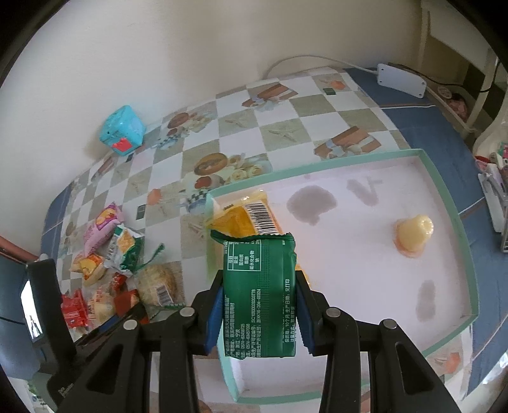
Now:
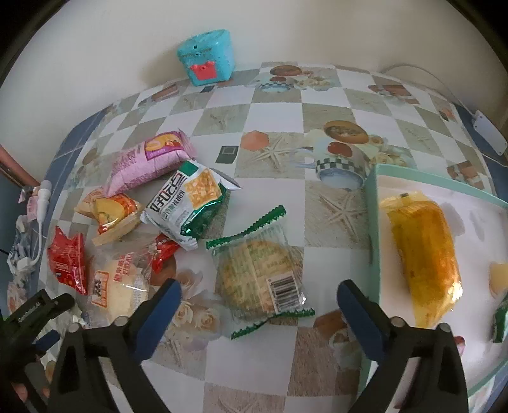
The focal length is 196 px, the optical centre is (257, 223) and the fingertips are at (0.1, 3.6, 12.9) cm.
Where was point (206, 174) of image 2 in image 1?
[126, 232]
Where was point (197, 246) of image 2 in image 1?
[132, 273]
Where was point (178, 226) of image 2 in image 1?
[119, 266]
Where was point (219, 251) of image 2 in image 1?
[138, 274]
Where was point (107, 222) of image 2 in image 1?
[88, 272]
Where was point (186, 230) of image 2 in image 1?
[123, 266]
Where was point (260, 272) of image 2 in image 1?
[151, 283]
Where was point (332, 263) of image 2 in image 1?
[196, 267]
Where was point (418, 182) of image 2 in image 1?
[257, 186]
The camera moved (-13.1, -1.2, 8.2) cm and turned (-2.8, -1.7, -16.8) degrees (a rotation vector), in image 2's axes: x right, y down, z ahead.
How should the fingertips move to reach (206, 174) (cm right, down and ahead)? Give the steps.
In image 1: (126, 232)
Lens distortion: too large to triangulate
Estimated depth ≈ 15.4 cm
Right of the camera ≈ -4.2 cm
Down from the camera ≈ -4.1 cm
From the fingertips = (right, down, depth) - fingertips = (-4.2, -4.1, 15.4) - (0.1, 3.6, 12.9) = (-4.3, -7.7, 2.5) cm
Is that point where the fingertips would close? no
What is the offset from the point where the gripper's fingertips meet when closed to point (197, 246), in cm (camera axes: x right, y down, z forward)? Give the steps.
In image 1: (132, 273)
Lens distortion: too large to triangulate
Estimated depth ≈ 15.0 cm
Right of the camera = (x - centre x) * depth / focal length = (197 - 257) * 15.0 / 196 = -4.6 cm
Down from the camera = (y - centre y) * depth / focal length = (246 - 223) * 15.0 / 196 = 1.8 cm
From the fingertips = (right, down, depth) - fingertips = (-4.6, 1.8, 15.0) - (0.1, 3.6, 12.9) = (-4.7, -1.8, 2.1) cm
Is that point where the fingertips would close? no
